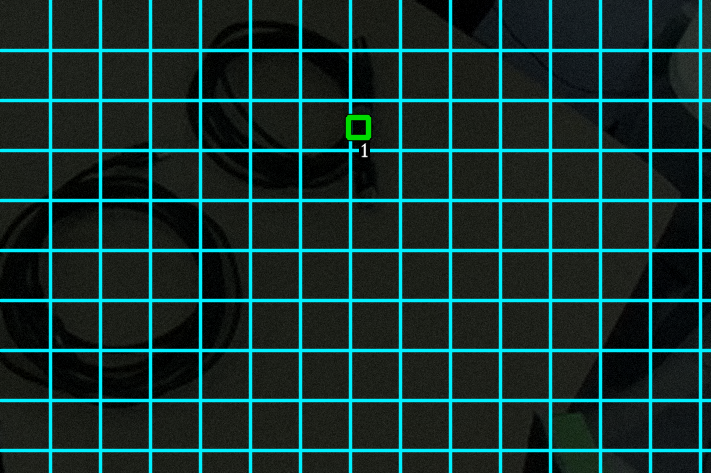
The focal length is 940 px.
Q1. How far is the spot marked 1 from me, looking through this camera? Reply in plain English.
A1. Depth: 63.4 cm.

